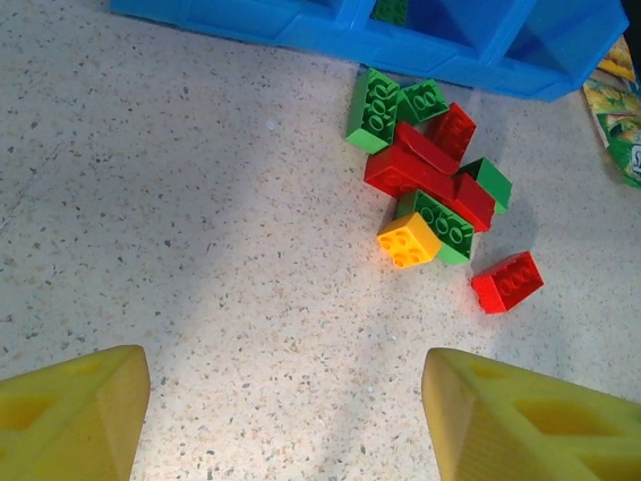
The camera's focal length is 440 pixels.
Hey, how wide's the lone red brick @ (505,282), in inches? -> 1.5 in
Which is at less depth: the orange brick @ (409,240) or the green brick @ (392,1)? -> the orange brick
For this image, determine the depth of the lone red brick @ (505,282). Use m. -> 0.358 m
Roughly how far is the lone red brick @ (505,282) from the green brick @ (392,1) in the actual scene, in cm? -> 26.1 cm
